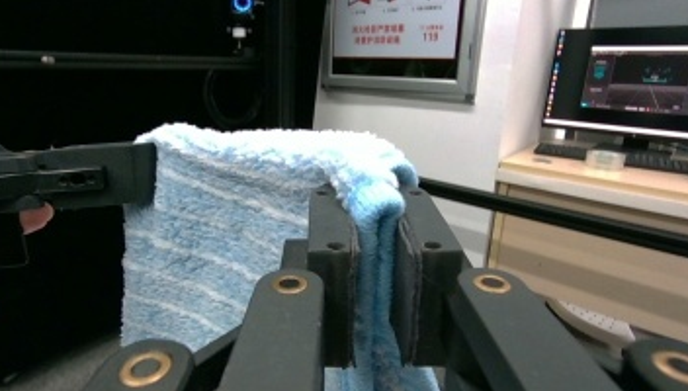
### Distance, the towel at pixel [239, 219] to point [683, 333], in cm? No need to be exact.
146 centimeters or so.

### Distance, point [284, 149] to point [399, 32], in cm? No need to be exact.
143 centimeters or so.

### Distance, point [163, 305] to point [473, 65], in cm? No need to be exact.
133 centimeters or so.

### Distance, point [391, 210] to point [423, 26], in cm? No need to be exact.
143 centimeters or so.

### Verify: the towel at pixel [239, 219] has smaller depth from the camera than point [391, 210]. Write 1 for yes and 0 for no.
0

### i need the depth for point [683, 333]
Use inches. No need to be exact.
I'd estimate 47 inches.

